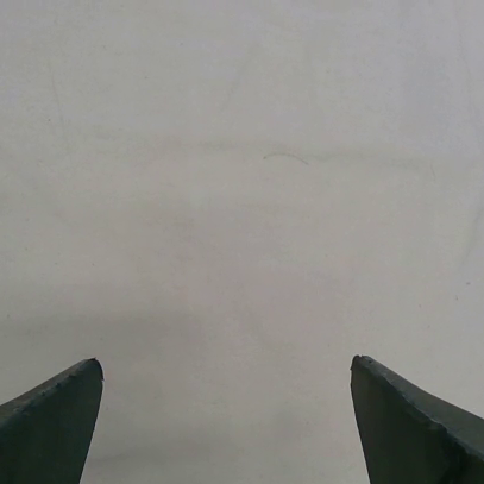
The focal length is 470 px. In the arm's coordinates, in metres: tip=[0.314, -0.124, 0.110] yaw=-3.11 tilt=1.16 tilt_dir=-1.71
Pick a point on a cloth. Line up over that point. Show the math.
Cloth: at (219, 199)
Going straight down, the gripper lands at: (163, 388)
Error right in the picture ≈ 0.027 m
Error up in the picture ≈ 0.110 m
Picture right, in the arm's axes = (cos(yaw), sin(yaw)) = (cos(-3.11), sin(-3.11)) = (-1.000, -0.032)
Picture up, in the arm's axes = (-sin(yaw), cos(yaw)) = (0.032, -1.000)
Move = error right · picture right + error up · picture up = 0.027 · (-1.000, -0.032) + 0.110 · (0.032, -1.000) = (-0.023, -0.111) m
Goal = tip + move = (0.314, -0.124) + (-0.023, -0.111) = (0.291, -0.235) m
Distance to move = √((-0.023)² + (-0.111)²) = 0.113 m
Already lined up (within 0.02 m)? 0.113 ≥ 0.02, so no
